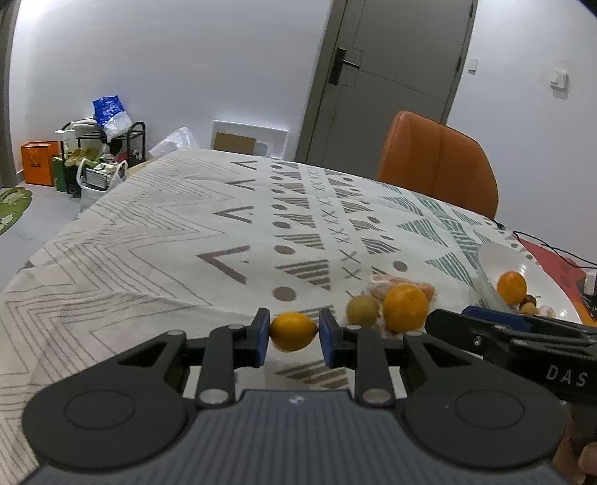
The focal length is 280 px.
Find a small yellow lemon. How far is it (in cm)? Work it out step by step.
Position in the image: (293, 330)
Endpoints: (289, 311), (298, 350)
Size in pixels = sqrt((298 - 289)^2 + (350 - 311)^2) = 40 px
True size ≈ 2.0 cm
Depth = focal length * true size / size in pixels = 280 * 2.0 / 40 = 14.0 cm
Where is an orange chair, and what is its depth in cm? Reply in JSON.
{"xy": [436, 164], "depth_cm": 74.9}
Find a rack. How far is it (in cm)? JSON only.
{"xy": [143, 138], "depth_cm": 149.6}
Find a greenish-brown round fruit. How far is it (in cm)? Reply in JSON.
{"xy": [363, 310], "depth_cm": 19.7}
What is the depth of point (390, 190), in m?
0.48
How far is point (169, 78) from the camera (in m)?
1.33
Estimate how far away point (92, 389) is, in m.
0.05
